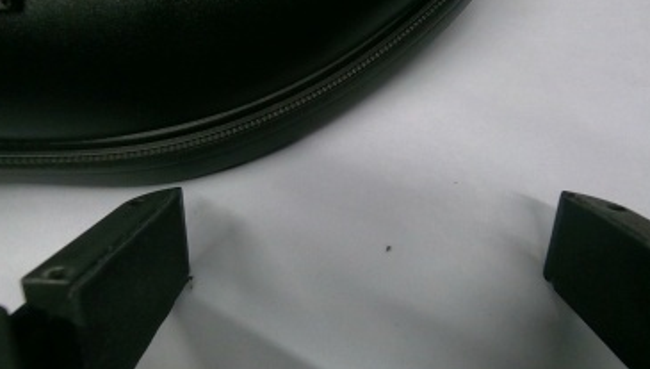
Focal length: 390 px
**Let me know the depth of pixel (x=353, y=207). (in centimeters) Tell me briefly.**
Around 10.5 centimetres.

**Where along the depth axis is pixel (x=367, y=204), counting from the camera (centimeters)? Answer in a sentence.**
It's about 10.5 centimetres away.

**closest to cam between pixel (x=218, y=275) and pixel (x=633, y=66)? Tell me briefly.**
pixel (x=218, y=275)

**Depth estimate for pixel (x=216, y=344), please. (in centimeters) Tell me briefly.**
9.1 centimetres, roughly.

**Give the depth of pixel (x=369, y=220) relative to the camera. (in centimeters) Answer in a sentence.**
The camera is 10.3 centimetres from pixel (x=369, y=220).

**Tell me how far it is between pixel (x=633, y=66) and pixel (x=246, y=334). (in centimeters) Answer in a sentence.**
The distance is about 14.4 centimetres.

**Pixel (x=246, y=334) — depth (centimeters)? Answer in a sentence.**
Its depth is about 9.1 centimetres.

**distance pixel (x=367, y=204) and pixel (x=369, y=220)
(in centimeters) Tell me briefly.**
Straight line: 0.5 centimetres.

